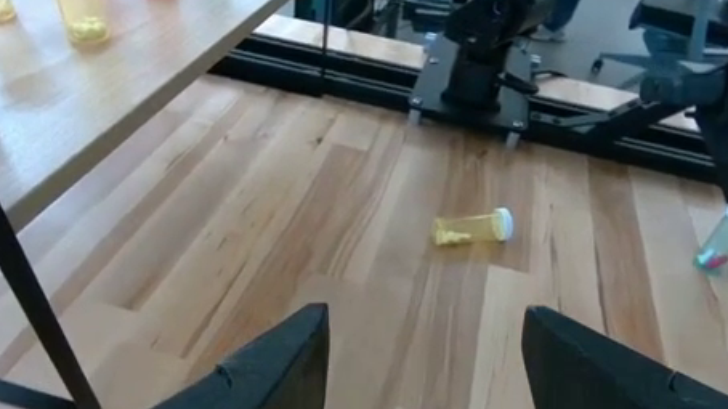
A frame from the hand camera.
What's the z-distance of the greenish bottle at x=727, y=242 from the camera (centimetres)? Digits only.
39.4
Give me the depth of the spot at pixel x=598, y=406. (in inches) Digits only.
2.9
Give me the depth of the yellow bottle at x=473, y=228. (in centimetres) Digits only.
41.7
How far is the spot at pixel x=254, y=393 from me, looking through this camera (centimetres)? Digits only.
6.6
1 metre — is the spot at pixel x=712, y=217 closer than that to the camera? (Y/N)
Y
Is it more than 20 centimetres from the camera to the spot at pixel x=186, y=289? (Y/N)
Y
